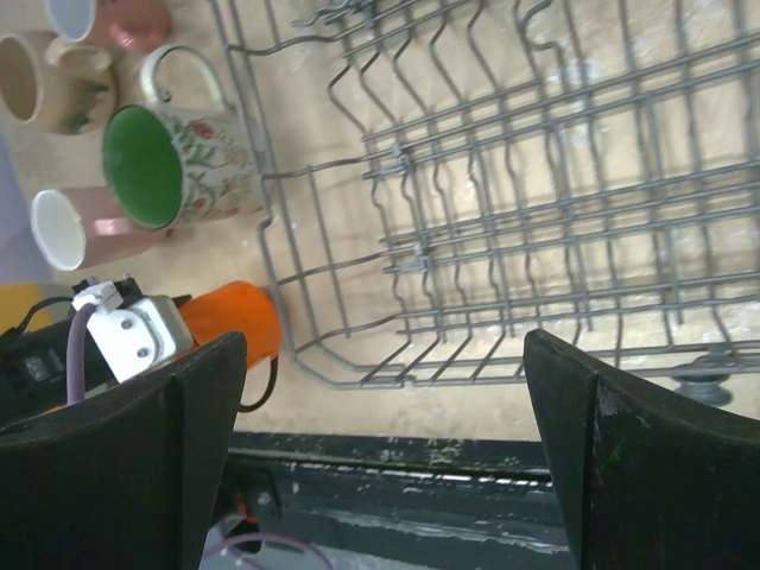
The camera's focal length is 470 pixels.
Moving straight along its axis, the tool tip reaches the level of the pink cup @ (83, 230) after 24.2 cm.
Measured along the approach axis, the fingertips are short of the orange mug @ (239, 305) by 17.9 cm.
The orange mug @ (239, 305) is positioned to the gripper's left.
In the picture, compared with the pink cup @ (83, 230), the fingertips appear lower.
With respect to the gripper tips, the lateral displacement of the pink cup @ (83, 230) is 29.1 cm to the left.
